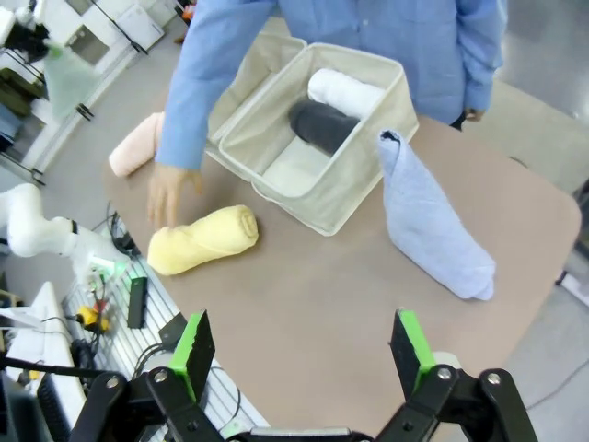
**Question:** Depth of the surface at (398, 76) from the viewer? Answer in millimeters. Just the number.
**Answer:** 455

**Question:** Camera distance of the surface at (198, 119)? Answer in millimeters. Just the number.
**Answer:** 542

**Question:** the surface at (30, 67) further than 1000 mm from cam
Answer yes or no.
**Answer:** Yes.

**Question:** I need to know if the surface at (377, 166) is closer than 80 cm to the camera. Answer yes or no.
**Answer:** Yes.

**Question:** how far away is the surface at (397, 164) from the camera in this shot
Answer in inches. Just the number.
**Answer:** 14.6

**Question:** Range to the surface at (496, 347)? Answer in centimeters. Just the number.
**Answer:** 39.2

